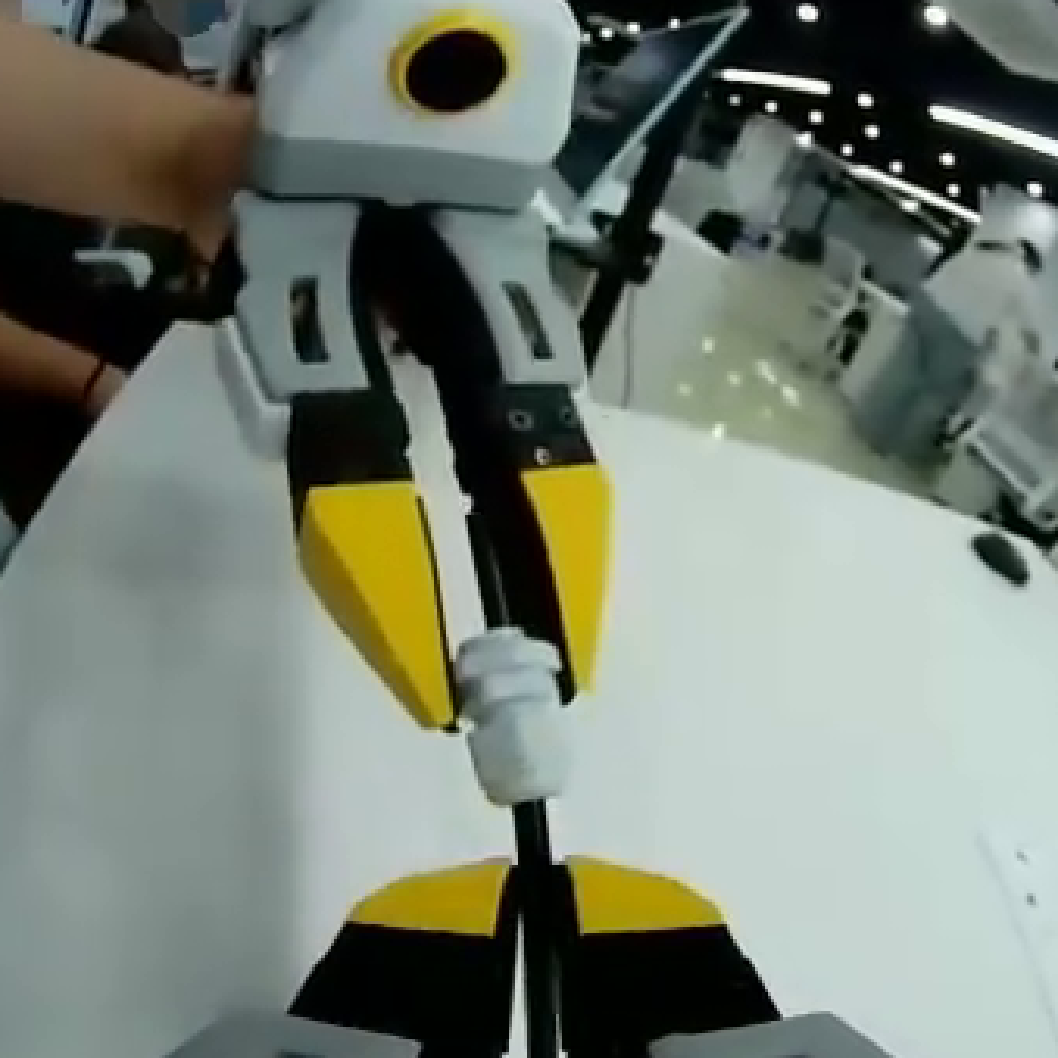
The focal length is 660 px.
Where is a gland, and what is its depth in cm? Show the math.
Position in the image: (510, 706)
Opposite edges: (491, 630), (531, 800)
Span in the image = sqrt((531 - 491)^2 + (800 - 630)^2) = 175 px
Actual span ≈ 3.2 cm
Depth = focal length * actual span / span in the image = 660 * 3.2 / 175 = 12.1 cm
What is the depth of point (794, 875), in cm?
27.2
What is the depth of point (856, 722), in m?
0.376
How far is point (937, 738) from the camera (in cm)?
38.7
